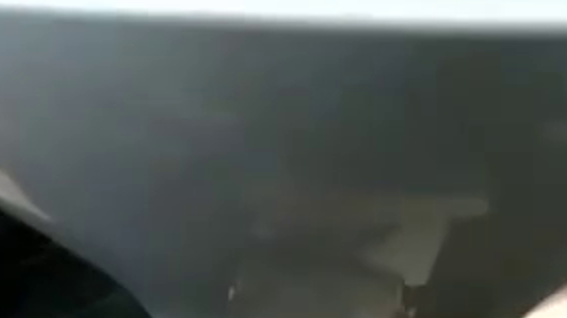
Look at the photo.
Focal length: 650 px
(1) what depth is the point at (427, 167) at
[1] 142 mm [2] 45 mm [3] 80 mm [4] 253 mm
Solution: [2]
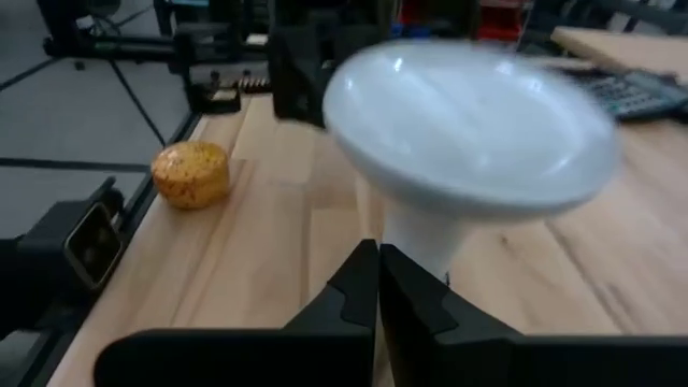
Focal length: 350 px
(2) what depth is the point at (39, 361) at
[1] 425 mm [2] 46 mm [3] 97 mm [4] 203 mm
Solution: [4]
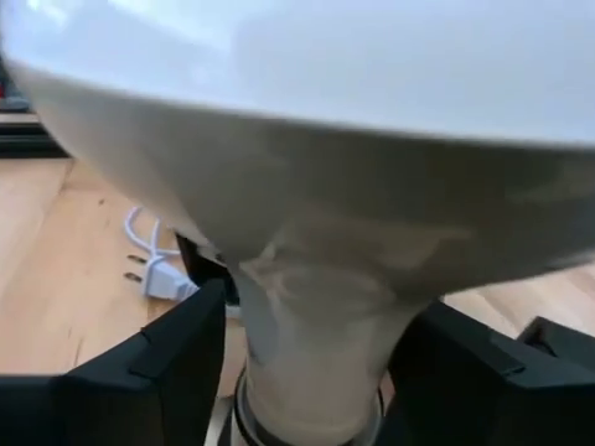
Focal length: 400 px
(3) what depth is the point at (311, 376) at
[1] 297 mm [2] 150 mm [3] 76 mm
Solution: [3]
